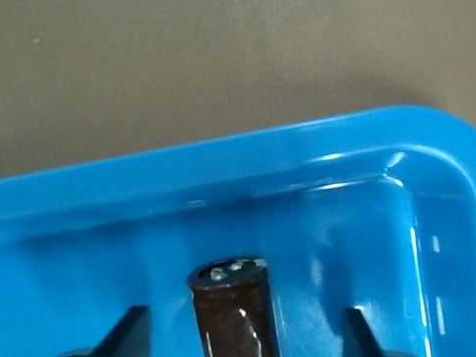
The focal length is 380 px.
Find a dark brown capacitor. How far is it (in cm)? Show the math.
Position in the image: (239, 342)
Endpoints: (203, 349), (276, 337)
Size in pixels = sqrt((276 - 203)^2 + (349 - 337)^2) = 74 px
Real size: about 2.6 cm
Depth = focal length * real size / size in pixels = 380 * 2.6 / 74 = 13.4 cm
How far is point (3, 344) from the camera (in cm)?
16.1
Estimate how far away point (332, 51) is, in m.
0.145
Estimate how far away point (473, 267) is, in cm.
12.7
